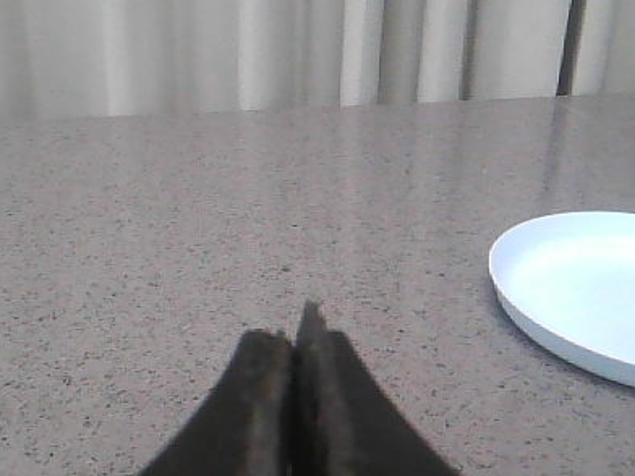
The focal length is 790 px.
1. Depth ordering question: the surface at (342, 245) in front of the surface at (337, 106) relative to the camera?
Yes
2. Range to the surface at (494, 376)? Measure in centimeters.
40.7
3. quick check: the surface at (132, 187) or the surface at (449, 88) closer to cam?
surface at (132, 187)
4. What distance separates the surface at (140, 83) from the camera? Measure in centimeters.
78.2
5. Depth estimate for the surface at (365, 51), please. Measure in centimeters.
81.2
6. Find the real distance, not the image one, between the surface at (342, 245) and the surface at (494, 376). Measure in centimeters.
16.1
